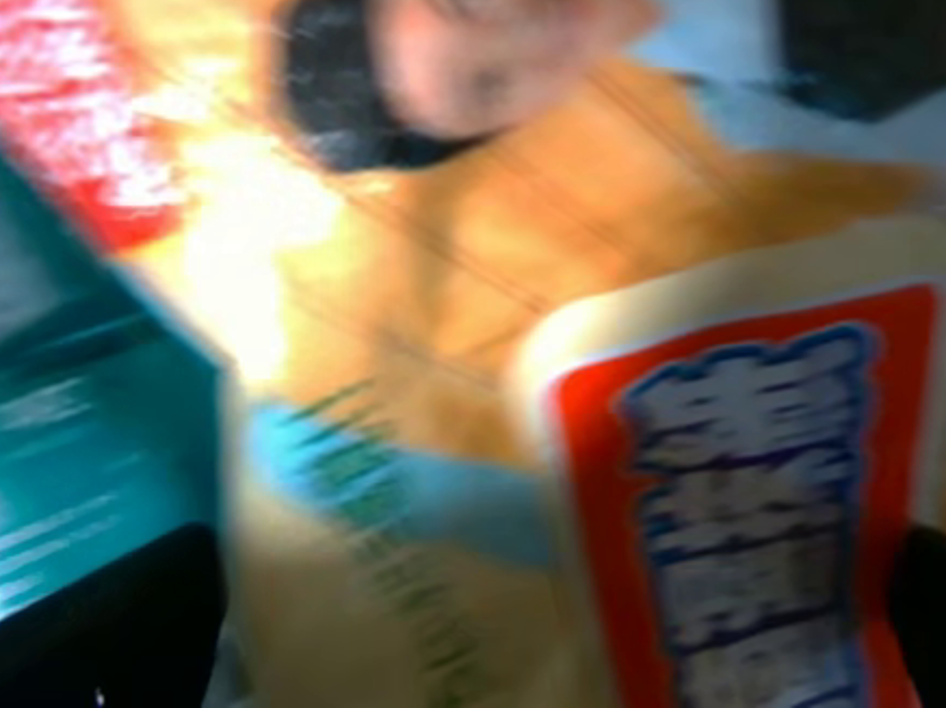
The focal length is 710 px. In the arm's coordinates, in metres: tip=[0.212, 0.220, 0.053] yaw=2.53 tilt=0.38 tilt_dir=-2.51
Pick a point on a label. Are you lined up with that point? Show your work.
Label: at (743, 501)
Where the gripper would land: (544, 568)
Gap right in the image: about 0.022 m
Gap up in the image: about 0.013 m
Image right, in the arm's axes = (cos(yaw), sin(yaw)) = (cos(2.53), sin(2.53)) = (-0.819, 0.574)
Image up, in the arm's axes = (-sin(yaw), cos(yaw)) = (-0.574, -0.819)
Move = gap right * image right + gap up * image up = 0.022 * (-0.819, 0.574) + 0.013 * (-0.574, -0.819) = (-0.025, 0.002) m
Target = tip + move = (0.212, 0.220) + (-0.025, 0.002) = (0.187, 0.222) m
Length of the move = sqrt((-0.025)^2 + 0.002^2) = 0.025 m
Lined up (within 0.02 m)? 0.025 >= 0.02, so no
